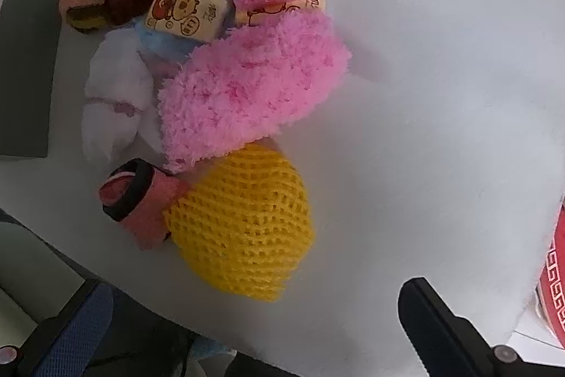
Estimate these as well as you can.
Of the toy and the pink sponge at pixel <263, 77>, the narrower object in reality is the toy.
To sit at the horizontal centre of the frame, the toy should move right.
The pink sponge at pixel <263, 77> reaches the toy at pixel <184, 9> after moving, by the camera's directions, 0.07 m to the left, 0.08 m up and 0.05 m forward.
